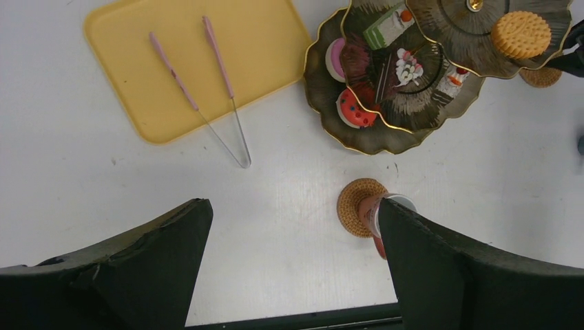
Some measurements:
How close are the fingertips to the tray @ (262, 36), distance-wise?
40.7 centimetres
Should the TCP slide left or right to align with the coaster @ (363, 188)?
right
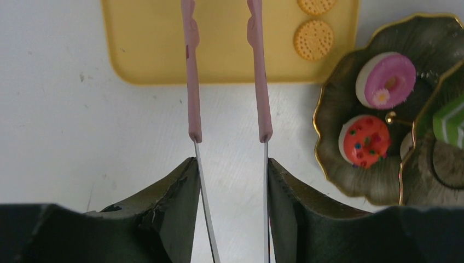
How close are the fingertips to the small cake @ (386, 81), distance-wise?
23.4 centimetres
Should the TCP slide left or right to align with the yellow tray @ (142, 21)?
left
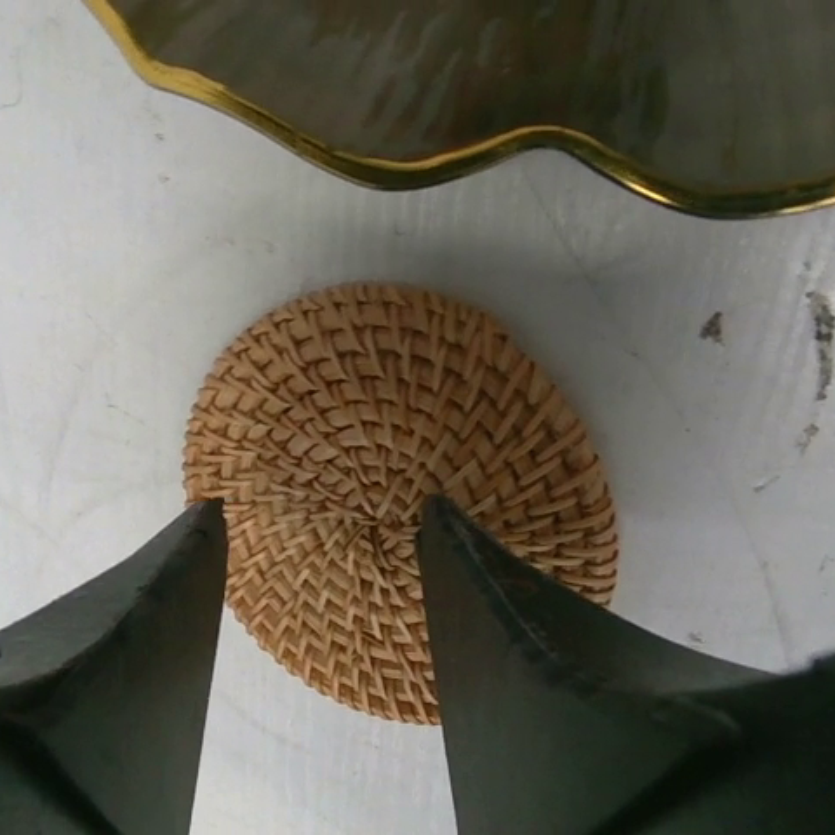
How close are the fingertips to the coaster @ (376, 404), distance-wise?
2.5 centimetres
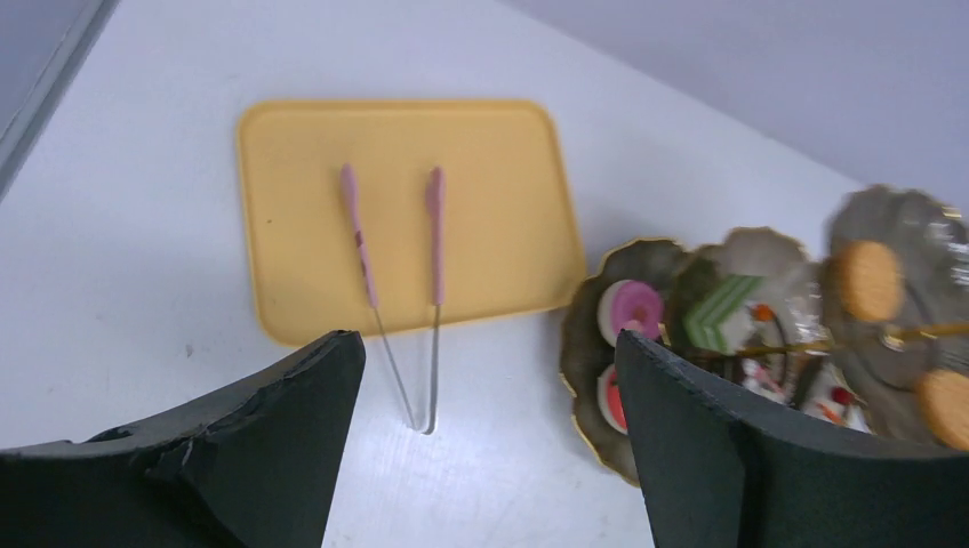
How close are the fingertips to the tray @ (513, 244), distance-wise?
34.3 centimetres
